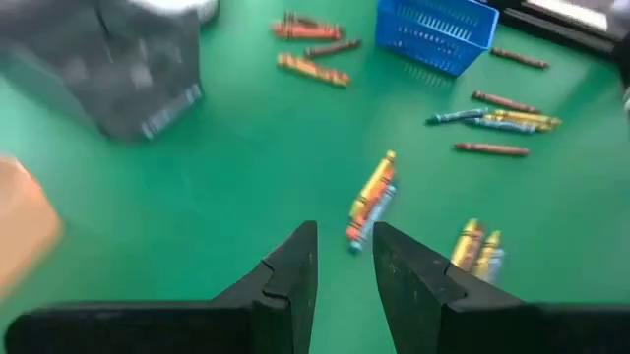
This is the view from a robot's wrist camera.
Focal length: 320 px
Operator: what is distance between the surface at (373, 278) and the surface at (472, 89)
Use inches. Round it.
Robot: Looks like 12 inches.
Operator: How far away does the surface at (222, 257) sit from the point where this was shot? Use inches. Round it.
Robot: Its depth is about 10 inches.
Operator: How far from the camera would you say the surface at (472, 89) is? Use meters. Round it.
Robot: The camera is 0.43 meters from the surface at (472, 89).
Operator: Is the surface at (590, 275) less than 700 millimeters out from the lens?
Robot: yes
